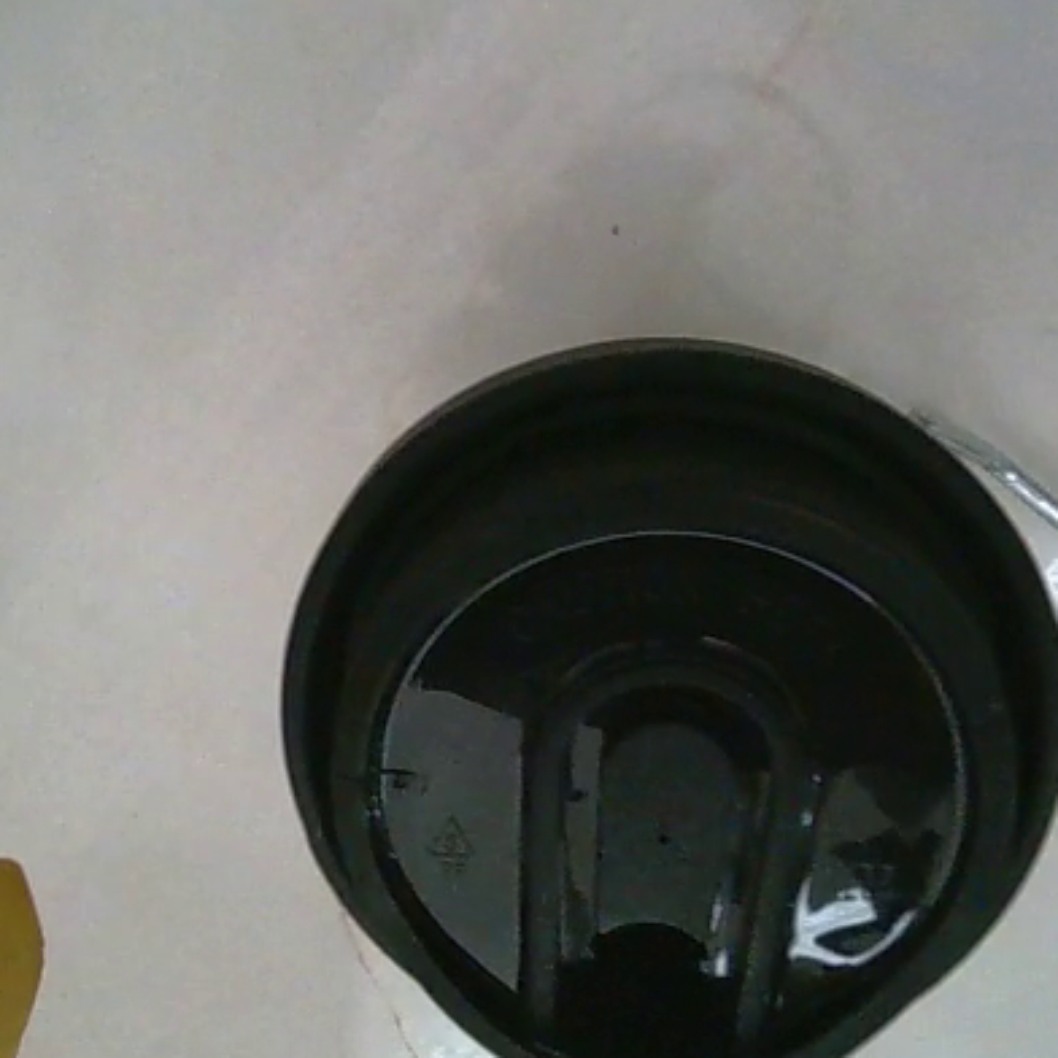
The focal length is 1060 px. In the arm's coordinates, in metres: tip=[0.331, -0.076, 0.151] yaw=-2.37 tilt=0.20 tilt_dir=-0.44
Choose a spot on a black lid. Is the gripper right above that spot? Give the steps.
Black lid: at (676, 686)
Spot straight below the gripper: (573, 827)
Gap right in the picture ≈ 0.010 m
Gap up in the picture ≈ 0.016 m
Picture right, in the arm's axes = (cos(yaw), sin(yaw)) = (cos(-2.37), sin(-2.37)) = (-0.717, -0.697)
Picture up, in the arm's axes = (-sin(yaw), cos(yaw)) = (0.697, -0.717)
Move = gap right × picture right + gap up × picture up = 0.010 × (-0.717, -0.697) + 0.016 × (0.697, -0.717) = (0.004, -0.018) m
Target = tip + move = (0.331, -0.076) + (0.004, -0.018) = (0.335, -0.094) m
Distance to move = √(0.004² + (-0.018)²) = 0.018 m
Lined up (within 0.02 m)? 0.018 < 0.02, so yes
